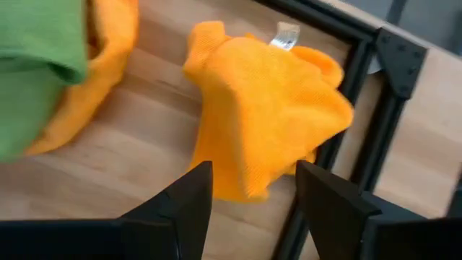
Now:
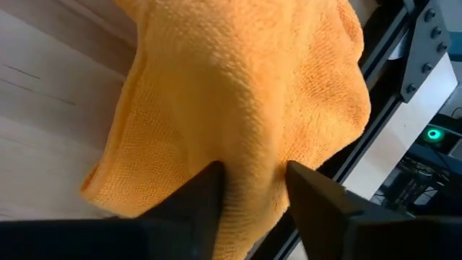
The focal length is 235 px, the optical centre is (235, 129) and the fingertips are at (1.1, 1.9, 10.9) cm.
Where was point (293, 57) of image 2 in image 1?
[272, 84]
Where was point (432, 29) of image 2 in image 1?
[397, 46]
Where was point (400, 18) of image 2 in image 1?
[362, 48]
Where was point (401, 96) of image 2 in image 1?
[399, 95]
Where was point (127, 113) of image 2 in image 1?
[202, 132]
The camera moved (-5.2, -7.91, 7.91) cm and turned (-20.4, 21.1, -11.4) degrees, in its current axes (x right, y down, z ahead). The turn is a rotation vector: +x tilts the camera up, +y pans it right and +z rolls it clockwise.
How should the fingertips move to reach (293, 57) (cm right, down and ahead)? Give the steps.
Match in image 1: (272, 84)
Lens distortion: small
With the camera's turn undone = (272, 84) rotated by (20.4, -21.1, 11.4) degrees = (202, -13)
Disparity in x = 202 - 293 = -91 px
Pixels from centre = 202 - 235 = -33 px
Depth = (focal length · move right - pixels from centre · move ahead) / disparity = (235 · (-5.2) - (-33) · 7.91) / (-91) = (-1222 - (-261.03)) / (-91) = -960.97 / (-91) = 10.6 cm
Right of the camera = (x - centre x) · depth / focal length = (293 - 235) · 10.6 / 235 = 2.6 cm
Down from the camera = (y - centre y) · depth / focal length = (57 - 129) · 10.6 / 235 = -3.2 cm
Offset = (right, down, depth) - fingertips = (2.6, -3.2, 10.6) - (1.1, 1.9, 10.9) = (1.5, -5.1, -0.3) cm
If I closed now, would that point be between the fingertips? no
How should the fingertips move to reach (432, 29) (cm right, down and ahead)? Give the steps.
Match in image 1: (397, 46)
Lens distortion: small
With the camera's turn undone = (397, 46) rotated by (20.4, -21.1, 11.4) degrees = (327, -11)
Disparity in x = 327 - 432 = -105 px
Pixels from centre = 327 - 235 = 92 px
Depth = (focal length · move right - pixels from centre · move ahead) / disparity = (235 · (-5.2) - 92 · 7.91) / (-105) = (-1222 - 727.72) / (-105) = -1949.72 / (-105) = 18.6 cm
Right of the camera = (x - centre x) · depth / focal length = (432 - 235) · 18.6 / 235 = 15.6 cm
Down from the camera = (y - centre y) · depth / focal length = (29 - 129) · 18.6 / 235 = -7.9 cm
Offset = (right, down, depth) - fingertips = (15.6, -7.9, 18.6) - (1.1, 1.9, 10.9) = (14.5, -9.8, 7.7) cm
If I closed now, would that point be between the fingertips? no
